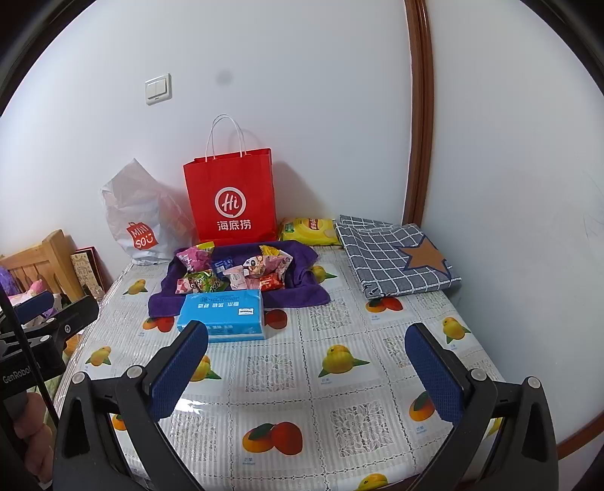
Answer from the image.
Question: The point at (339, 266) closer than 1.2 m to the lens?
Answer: Yes

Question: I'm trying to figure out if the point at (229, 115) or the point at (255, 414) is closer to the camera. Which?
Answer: point at (255, 414)

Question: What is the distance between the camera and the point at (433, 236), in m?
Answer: 0.669

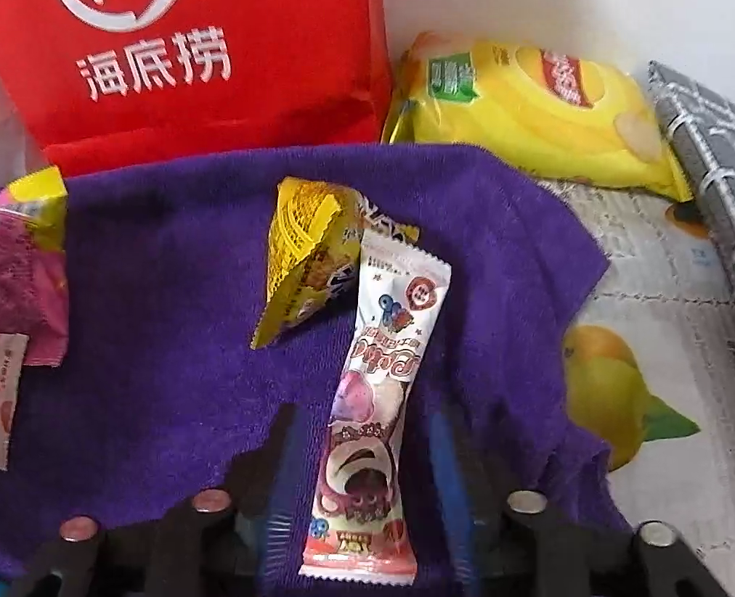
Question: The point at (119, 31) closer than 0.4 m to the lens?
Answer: Yes

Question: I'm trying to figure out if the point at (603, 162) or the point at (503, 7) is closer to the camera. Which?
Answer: point at (603, 162)

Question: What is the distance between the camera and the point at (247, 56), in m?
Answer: 0.176

